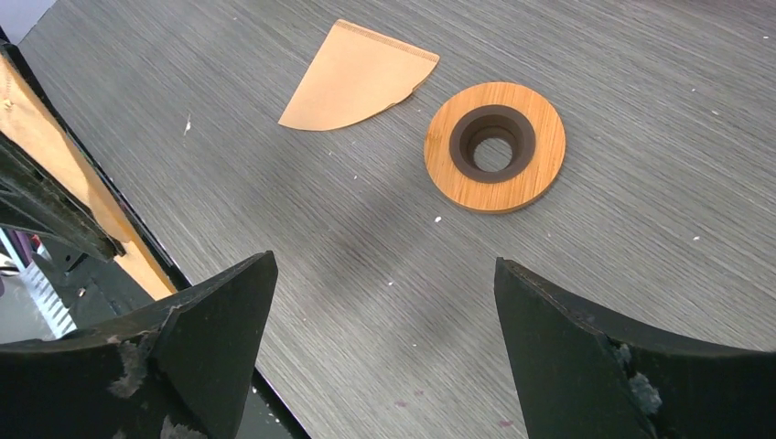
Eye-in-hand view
Need the closer of the round wooden collar @ (500, 110) and the brown paper coffee filter @ (367, 70) to the camera.
round wooden collar
For a 20cm opening, is the round wooden collar @ (500, 110) narrow enough? True or false?
True.
